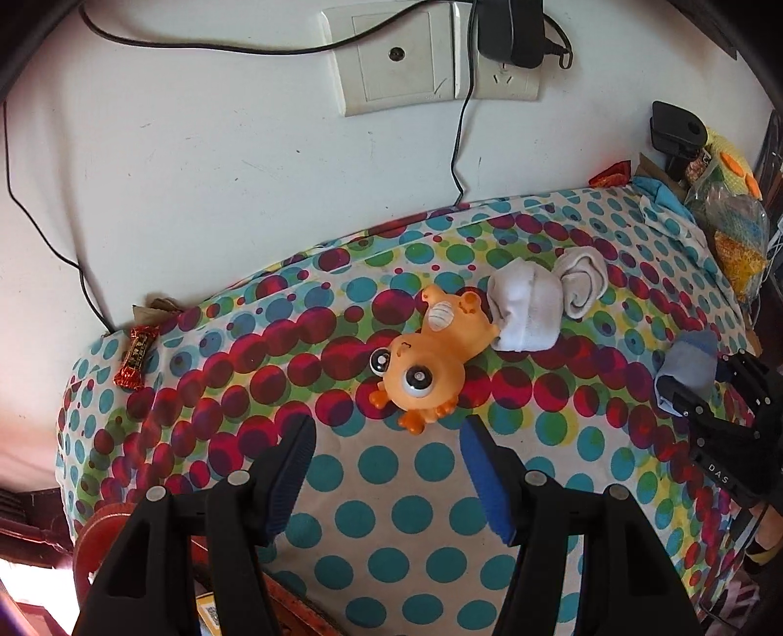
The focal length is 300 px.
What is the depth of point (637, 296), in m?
0.205
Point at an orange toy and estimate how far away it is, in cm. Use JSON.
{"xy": [422, 367], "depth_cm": 14.8}
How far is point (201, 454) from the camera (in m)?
0.179
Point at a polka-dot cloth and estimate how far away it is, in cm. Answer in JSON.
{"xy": [387, 539], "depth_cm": 14.8}
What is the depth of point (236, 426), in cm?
18.8
